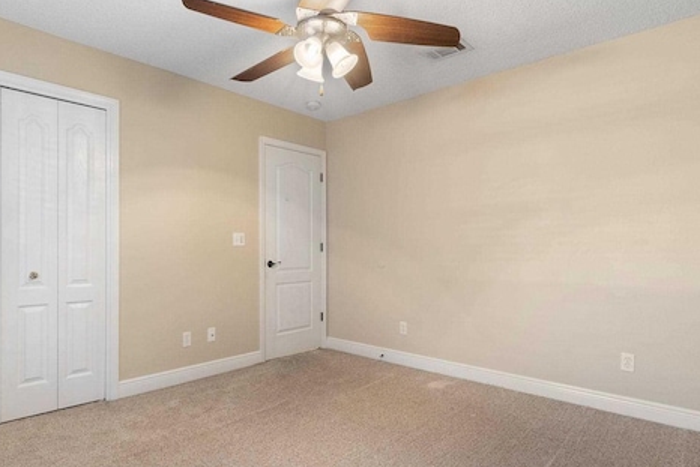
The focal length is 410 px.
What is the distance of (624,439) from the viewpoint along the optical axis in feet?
8.23

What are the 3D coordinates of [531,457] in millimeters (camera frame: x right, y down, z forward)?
(942, 1188, 2246)

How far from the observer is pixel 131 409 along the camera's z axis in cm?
263

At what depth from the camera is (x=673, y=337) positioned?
2749mm

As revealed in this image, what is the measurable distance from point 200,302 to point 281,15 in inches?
89.5

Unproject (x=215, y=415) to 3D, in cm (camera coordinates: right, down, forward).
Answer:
(-90, 121, 260)

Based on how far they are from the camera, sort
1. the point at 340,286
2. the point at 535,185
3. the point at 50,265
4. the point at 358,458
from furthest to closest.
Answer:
the point at 340,286 > the point at 535,185 > the point at 50,265 > the point at 358,458

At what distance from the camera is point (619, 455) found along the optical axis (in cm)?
231

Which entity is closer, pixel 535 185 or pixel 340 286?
pixel 535 185

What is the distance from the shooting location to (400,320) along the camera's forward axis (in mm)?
3989

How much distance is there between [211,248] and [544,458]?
2.76 metres

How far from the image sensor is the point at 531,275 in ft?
10.8

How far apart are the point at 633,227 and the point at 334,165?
2.72m

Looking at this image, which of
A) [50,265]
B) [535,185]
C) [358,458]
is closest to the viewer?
[358,458]

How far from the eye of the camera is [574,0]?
8.26 ft

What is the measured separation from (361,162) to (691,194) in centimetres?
259

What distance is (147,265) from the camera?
120 inches

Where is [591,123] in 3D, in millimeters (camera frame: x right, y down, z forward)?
(1652, -758, 3070)

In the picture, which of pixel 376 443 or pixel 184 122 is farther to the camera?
pixel 184 122

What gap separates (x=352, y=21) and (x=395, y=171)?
2.20 m

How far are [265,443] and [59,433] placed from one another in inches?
49.2

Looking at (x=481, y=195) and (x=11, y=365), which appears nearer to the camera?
(x=11, y=365)

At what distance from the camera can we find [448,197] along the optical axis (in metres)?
3.73
